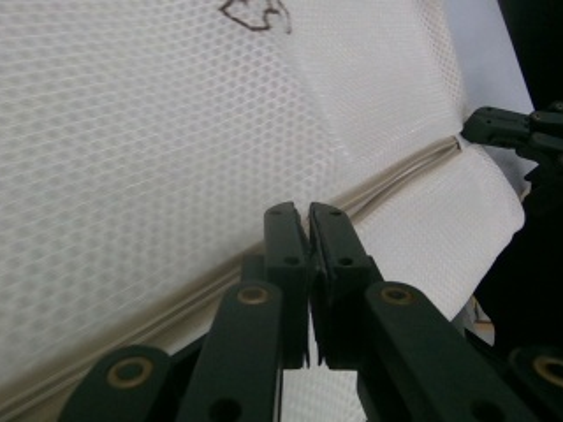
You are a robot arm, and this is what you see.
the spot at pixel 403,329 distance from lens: 2.5 in.
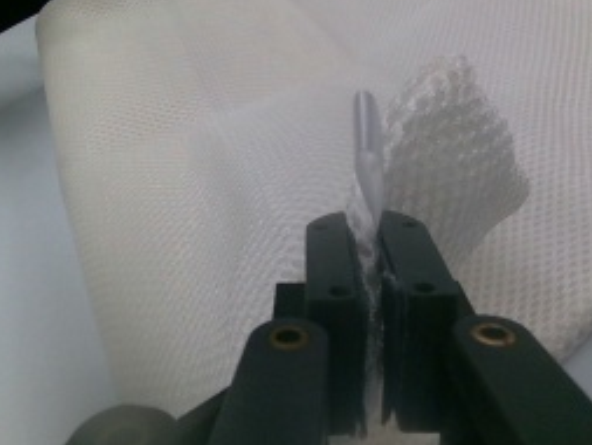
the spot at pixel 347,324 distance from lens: 3.1 in.
